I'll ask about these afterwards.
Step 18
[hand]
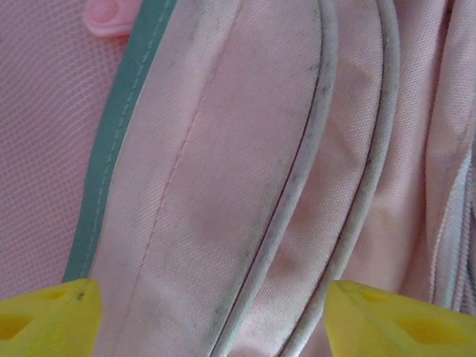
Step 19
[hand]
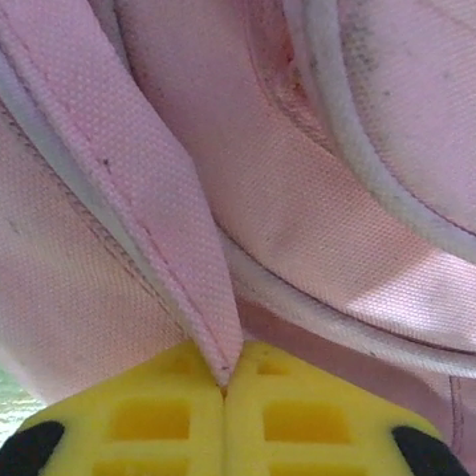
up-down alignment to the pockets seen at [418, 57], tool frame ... Up: 0.05 m
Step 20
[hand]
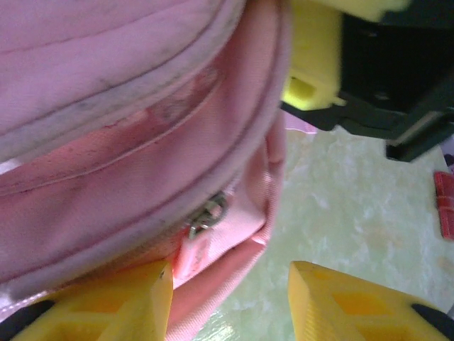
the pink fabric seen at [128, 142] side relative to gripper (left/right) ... Left
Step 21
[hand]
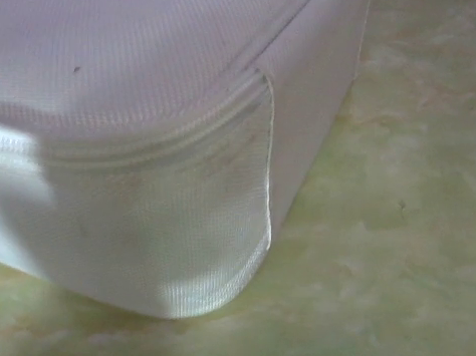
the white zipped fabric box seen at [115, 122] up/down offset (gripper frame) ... Up: 0.05 m
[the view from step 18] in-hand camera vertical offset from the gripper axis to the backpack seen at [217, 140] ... Up: 0.03 m
